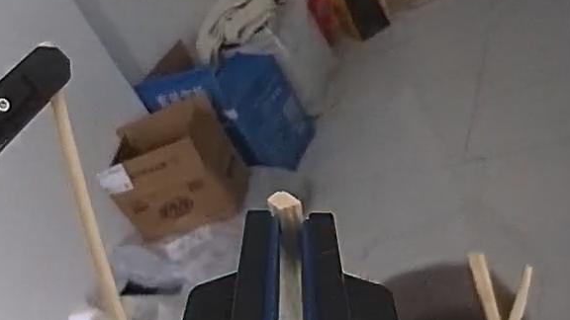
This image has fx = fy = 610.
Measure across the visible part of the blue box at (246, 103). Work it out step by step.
Physical span ≈ 46.2 cm
Edge pixels: (164, 59), (311, 138)
Span in pixels = √((311 - 164)² + (138 - 59)²) = 167 px
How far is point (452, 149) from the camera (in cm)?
136.2
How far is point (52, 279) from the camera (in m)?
1.210
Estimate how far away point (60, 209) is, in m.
1.274
